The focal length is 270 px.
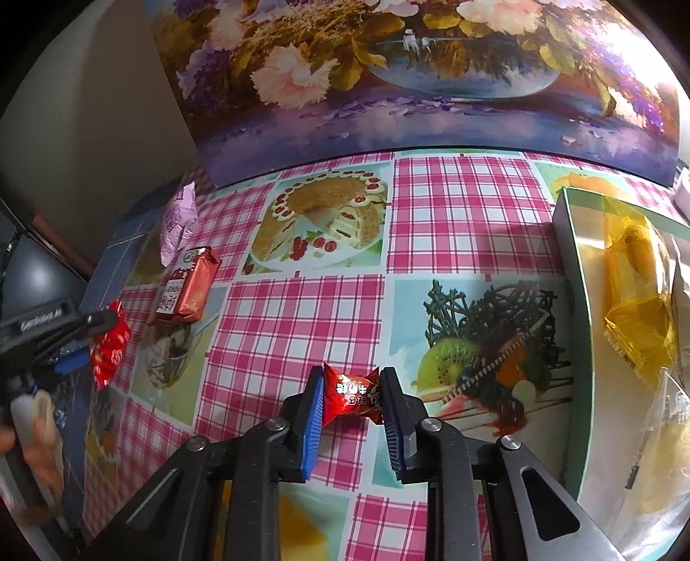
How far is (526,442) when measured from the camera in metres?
0.094

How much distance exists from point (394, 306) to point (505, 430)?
0.091 m

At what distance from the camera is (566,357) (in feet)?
0.340

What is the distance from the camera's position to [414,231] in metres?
0.167

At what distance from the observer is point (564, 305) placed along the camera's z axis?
11.5 centimetres

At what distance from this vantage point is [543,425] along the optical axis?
0.309 ft

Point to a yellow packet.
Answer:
(634, 294)

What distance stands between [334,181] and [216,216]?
0.463ft

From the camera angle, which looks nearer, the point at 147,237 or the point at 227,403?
the point at 227,403

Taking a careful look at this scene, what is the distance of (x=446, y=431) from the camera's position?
0.068 m

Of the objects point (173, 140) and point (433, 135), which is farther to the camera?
point (173, 140)

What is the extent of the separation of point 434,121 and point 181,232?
271 millimetres

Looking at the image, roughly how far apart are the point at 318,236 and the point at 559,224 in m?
0.169

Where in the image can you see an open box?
[578,345]

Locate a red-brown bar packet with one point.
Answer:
(188, 285)

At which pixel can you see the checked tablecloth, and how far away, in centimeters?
(293, 324), 16.4 centimeters

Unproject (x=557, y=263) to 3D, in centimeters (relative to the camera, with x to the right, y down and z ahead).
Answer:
(13.0, -2.5, 12.6)

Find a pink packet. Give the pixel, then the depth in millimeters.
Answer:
(177, 220), 228 millimeters

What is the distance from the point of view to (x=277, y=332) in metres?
0.165

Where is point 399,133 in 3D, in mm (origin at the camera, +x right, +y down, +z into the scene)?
(46, -155, 203)

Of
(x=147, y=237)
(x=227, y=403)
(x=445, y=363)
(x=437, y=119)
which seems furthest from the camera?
(x=147, y=237)

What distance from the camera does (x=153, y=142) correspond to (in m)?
0.336

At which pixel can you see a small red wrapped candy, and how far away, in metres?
(352, 397), 0.108 metres
